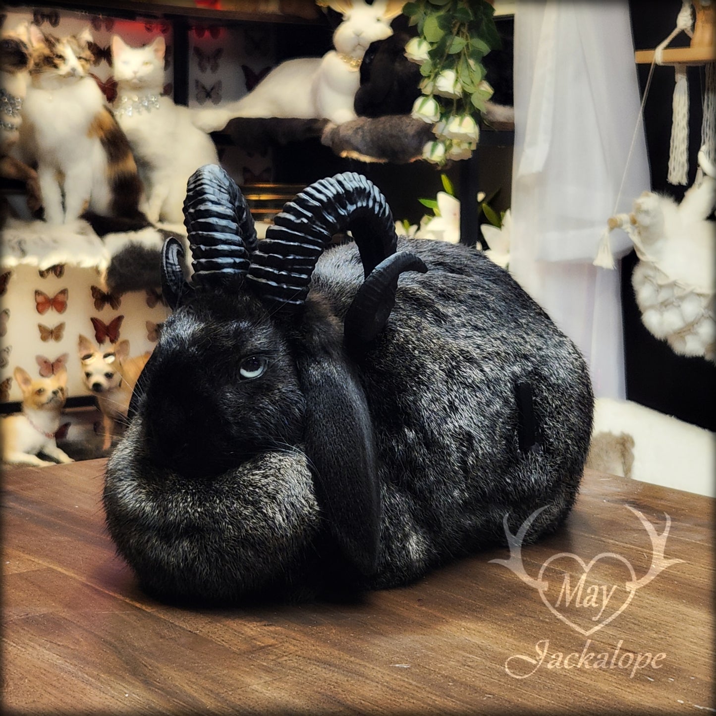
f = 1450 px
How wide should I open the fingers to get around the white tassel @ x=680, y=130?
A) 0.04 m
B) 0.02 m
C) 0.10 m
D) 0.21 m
B

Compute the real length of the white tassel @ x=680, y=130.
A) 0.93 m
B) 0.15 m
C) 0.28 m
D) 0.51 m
B

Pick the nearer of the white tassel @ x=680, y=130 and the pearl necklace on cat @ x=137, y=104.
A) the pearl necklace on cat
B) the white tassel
B

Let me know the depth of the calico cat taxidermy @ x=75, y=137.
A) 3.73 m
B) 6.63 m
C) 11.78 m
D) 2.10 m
D

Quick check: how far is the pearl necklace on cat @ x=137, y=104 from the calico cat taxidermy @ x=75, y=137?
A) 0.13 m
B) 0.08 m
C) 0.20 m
A

